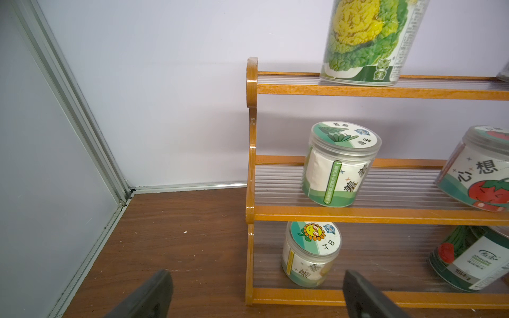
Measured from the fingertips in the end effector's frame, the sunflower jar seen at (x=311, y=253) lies 0.080 m to the right, 0.119 m down and 0.114 m forward.
